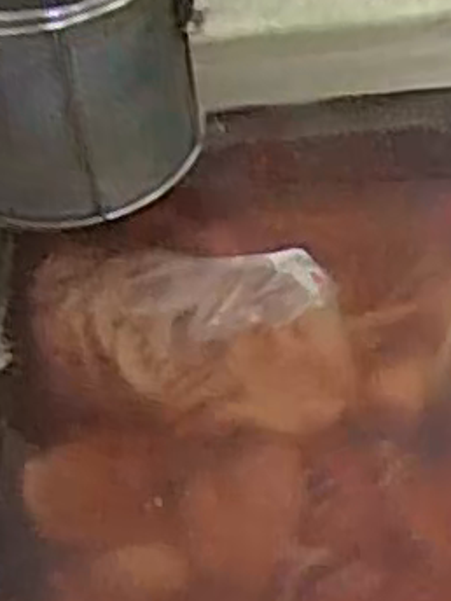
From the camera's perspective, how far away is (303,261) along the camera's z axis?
0.736 meters

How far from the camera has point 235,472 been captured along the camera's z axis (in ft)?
2.204

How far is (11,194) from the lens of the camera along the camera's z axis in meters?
0.741

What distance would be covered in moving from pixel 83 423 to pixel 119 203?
0.151m

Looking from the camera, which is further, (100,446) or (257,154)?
(257,154)

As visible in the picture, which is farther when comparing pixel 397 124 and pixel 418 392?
pixel 397 124

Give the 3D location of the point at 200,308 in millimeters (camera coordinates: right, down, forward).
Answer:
(-17, 6, 735)

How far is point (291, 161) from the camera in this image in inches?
33.30

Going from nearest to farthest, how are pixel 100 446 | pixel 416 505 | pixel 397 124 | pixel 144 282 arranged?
pixel 416 505, pixel 100 446, pixel 144 282, pixel 397 124

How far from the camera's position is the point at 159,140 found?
29.27 inches

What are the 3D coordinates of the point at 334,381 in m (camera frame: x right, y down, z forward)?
(0.073, 0.054, 0.719)

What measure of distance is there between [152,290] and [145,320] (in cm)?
4.2

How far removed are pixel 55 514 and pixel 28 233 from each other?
0.225 metres

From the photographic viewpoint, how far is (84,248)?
79.8 centimetres

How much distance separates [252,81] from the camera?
84.8 cm

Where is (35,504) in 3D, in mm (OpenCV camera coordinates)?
(-115, 124, 654)

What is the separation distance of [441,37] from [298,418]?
1.209ft

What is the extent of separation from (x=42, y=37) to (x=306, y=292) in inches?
9.08

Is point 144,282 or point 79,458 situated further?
point 144,282

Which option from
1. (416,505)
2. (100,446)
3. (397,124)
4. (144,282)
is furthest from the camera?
(397,124)

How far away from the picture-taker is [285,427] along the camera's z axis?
700 millimetres

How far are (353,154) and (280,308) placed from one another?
18.5 centimetres

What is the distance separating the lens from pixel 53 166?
0.713 m
